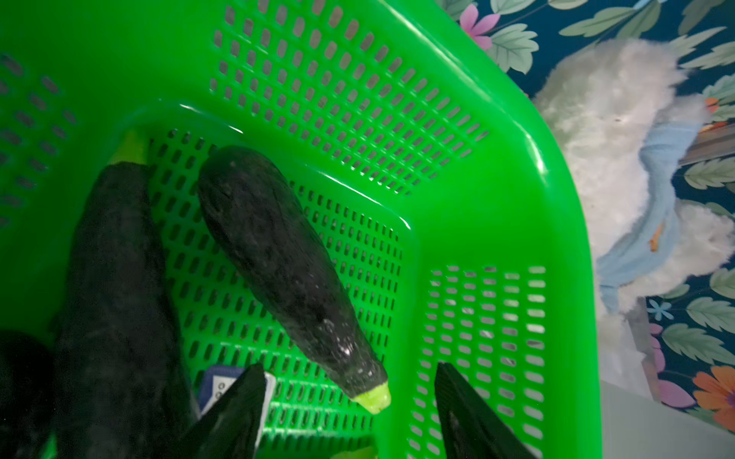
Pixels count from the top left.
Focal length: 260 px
**Question:** Which is at less depth: the point at (470, 409) or the point at (56, 265)? Answer in JSON.
**Answer:** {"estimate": "point at (470, 409)"}

**Question:** Which is at less depth: the point at (236, 207) or the point at (236, 99)? Answer in JSON.
**Answer:** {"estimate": "point at (236, 207)"}

**Question:** How far does the point at (283, 272) lie from the point of view of this shot in cm? Round it. Answer in JSON.
**Answer:** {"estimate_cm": 11}

**Question:** Report the depth value at the point at (250, 181). Use cm. Round it. Answer in JSON.
**Answer:** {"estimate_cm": 11}

**Question:** From this vantage point, how far off is the point at (71, 351) in cm? Round it. Answer in JSON.
**Answer:** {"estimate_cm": 9}

